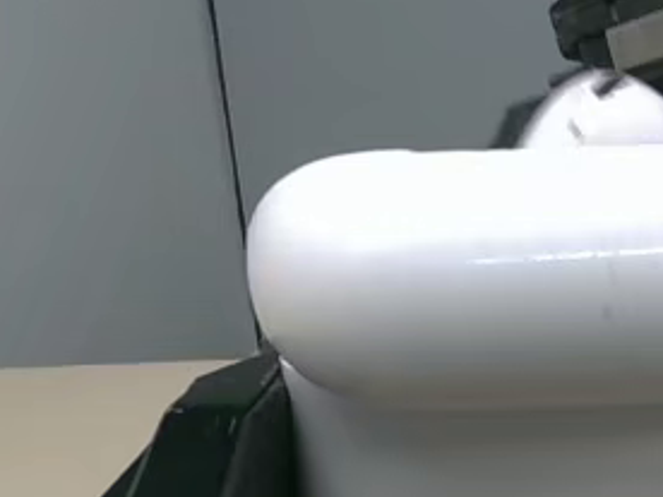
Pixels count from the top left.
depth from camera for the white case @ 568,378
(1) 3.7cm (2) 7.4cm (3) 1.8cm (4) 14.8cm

2

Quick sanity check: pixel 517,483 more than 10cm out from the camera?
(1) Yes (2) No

2

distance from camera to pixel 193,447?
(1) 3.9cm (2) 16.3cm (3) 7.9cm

3

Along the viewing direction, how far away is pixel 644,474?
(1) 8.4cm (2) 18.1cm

1

